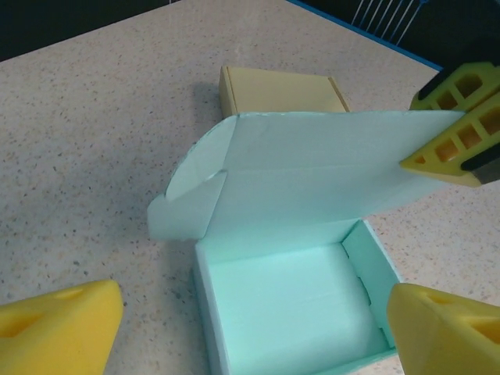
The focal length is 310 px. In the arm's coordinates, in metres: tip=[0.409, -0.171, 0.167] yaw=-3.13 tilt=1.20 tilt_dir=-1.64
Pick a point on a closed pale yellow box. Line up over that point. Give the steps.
Closed pale yellow box: pixel (276, 93)
Spot straight below the gripper: (217, 369)
Gap right in the picture ≈ 0.047 m
Gap up in the picture ≈ 0.289 m
Picture right, in the arm's axes = (cos(yaw), sin(yaw)) = (cos(-3.13), sin(-3.13)) = (-1.000, -0.012)
Picture up, in the arm's axes = (-sin(yaw), cos(yaw)) = (0.012, -1.000)
Move = gap right * picture right + gap up * picture up = 0.047 * (-1.000, -0.012) + 0.289 * (0.012, -1.000) = (-0.044, -0.290) m
Target = tip + move = (0.409, -0.171) + (-0.044, -0.290) = (0.365, -0.461) m
Length of the move = sqrt((-0.044)^2 + (-0.290)^2) = 0.293 m
Already lined up (within 0.02 m)? 0.293 >= 0.02, so no
